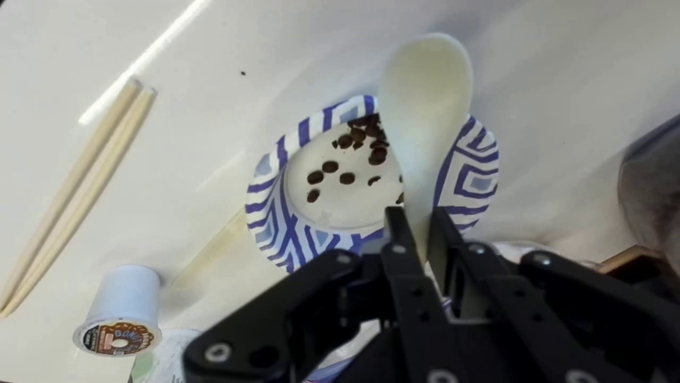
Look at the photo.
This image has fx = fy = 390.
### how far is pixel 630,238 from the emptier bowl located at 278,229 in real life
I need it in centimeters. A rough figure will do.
35 centimeters

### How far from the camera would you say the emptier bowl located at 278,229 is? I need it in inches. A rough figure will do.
9 inches

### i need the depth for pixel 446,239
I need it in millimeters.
138 millimeters

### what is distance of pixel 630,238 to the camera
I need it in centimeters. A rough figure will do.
38 centimeters

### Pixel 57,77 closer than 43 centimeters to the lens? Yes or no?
yes

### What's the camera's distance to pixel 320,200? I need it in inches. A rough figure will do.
10 inches

